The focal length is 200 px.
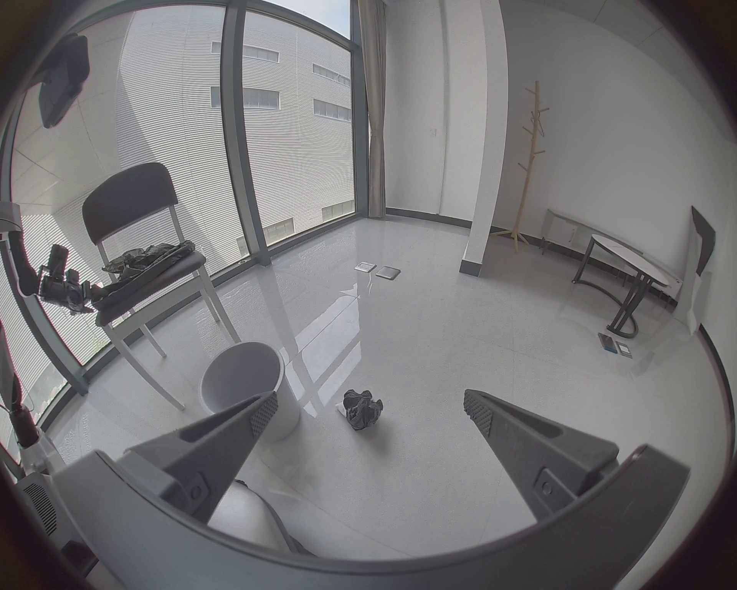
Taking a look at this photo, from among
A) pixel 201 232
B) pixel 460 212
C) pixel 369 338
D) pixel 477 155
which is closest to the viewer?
pixel 369 338

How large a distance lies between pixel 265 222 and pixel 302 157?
2.237 feet

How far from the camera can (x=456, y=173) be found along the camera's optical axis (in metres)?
1.92

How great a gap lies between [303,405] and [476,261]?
4.068ft

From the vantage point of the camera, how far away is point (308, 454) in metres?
0.46

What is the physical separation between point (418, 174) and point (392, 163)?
1.161 feet

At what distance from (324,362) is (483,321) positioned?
758 mm

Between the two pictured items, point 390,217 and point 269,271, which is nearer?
point 269,271

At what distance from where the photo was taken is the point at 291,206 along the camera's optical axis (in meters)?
1.59

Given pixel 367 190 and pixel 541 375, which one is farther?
pixel 367 190

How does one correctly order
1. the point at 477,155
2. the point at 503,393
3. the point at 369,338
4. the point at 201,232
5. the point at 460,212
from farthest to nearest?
1. the point at 460,212
2. the point at 477,155
3. the point at 201,232
4. the point at 369,338
5. the point at 503,393

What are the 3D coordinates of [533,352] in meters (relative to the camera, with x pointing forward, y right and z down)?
(0.708, 0.736, 0.252)

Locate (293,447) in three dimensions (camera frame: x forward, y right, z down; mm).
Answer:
(468, -216, 440)

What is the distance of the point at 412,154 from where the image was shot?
2019 mm

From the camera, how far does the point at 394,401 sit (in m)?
0.59

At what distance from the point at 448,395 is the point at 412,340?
269 mm

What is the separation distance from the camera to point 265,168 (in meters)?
1.25

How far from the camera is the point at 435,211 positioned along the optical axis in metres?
2.27

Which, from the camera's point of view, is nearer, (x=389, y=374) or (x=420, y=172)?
(x=389, y=374)

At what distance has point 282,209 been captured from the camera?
1.53 m

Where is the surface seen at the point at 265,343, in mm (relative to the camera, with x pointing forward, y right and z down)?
(477, -269, 126)

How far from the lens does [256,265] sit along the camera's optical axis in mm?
1382

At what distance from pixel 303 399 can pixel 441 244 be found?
1.61 meters
